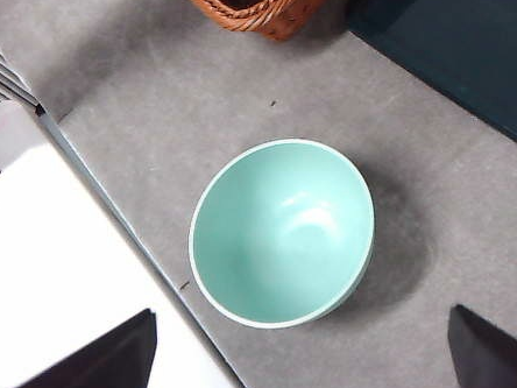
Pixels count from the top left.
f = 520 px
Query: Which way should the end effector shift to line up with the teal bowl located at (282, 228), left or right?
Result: left
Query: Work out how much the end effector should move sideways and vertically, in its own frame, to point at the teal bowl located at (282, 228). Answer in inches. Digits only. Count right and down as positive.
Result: -0.6, 3.3
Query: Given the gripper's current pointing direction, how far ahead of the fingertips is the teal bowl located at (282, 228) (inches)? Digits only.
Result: 9.3
